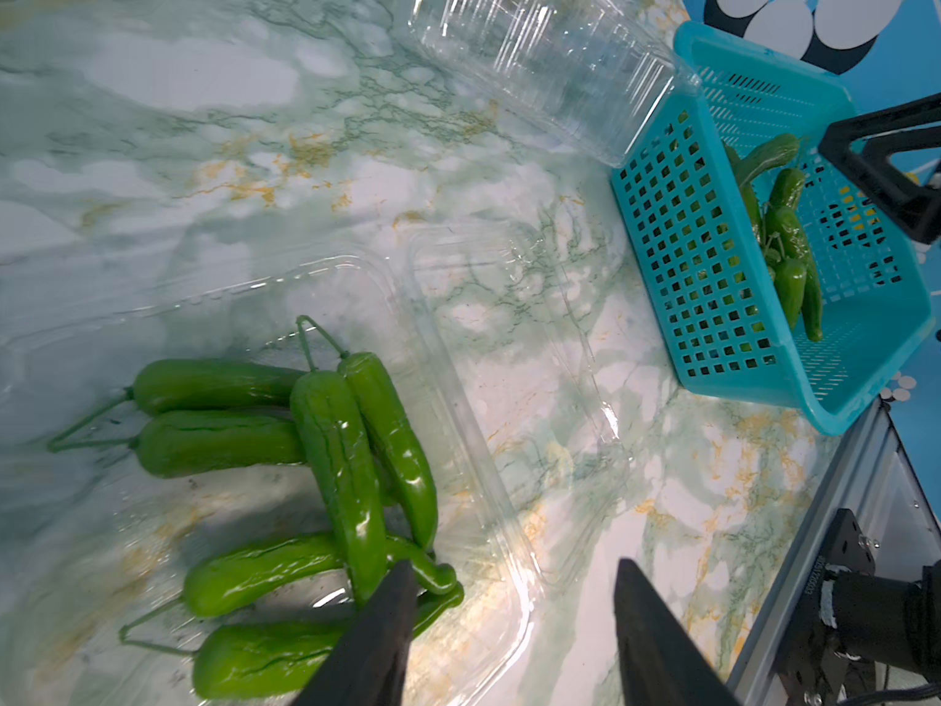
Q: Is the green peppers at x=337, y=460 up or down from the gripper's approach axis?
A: down
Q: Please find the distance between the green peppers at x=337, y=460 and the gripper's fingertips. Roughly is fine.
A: 0.10 m
